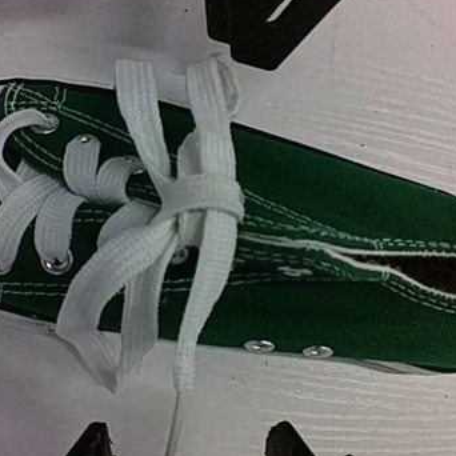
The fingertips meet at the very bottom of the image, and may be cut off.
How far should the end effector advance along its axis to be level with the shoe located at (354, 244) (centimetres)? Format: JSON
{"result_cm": 3.9}
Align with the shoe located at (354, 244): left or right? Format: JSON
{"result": "right"}
